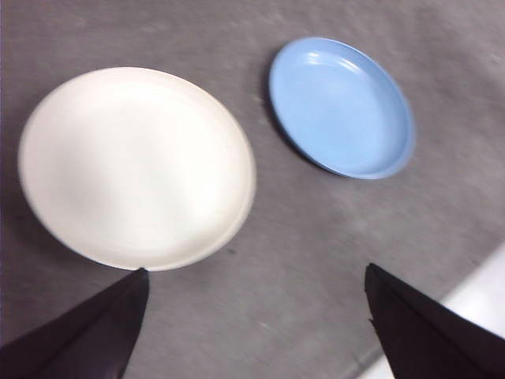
Input: If the robot turned its wrist camera as little as possible so that the white plate at (137,173) just slipped out of view, would it turn left or right?
Output: right
Input: If the camera had to face away from the blue plate at (341,108), which way would it rotate, right or left?
Output: left
